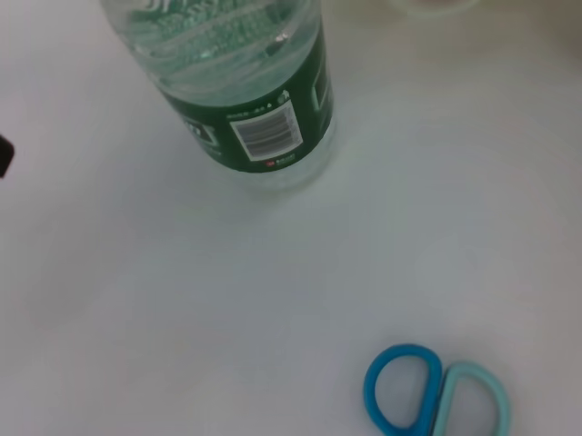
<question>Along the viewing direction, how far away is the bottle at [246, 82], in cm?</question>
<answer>16.1</answer>
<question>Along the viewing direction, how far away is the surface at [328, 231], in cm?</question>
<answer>23.4</answer>
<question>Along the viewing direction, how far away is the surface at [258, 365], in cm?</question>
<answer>22.0</answer>
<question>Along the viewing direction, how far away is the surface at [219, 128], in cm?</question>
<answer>18.1</answer>
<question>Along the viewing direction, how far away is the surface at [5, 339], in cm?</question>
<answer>23.8</answer>
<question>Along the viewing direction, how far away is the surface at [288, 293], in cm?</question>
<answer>22.8</answer>
